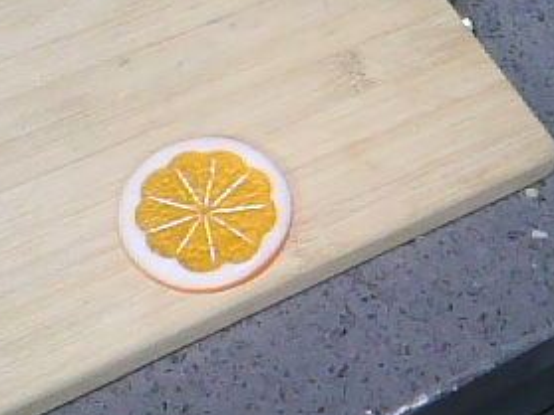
The orange slice at (x=203, y=211) measures 5.7 centimetres across.
